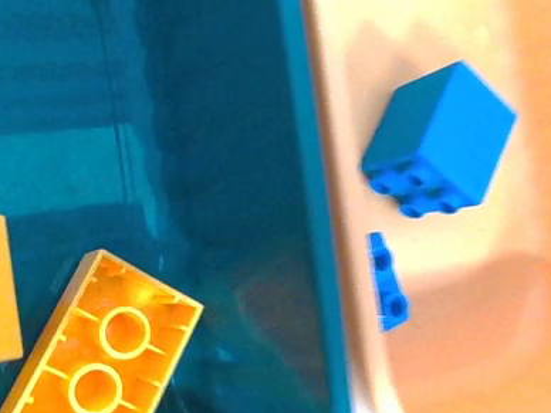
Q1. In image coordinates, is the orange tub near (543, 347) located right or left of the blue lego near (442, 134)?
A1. right

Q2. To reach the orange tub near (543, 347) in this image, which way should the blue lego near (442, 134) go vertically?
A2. down

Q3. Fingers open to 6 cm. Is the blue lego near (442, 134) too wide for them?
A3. no

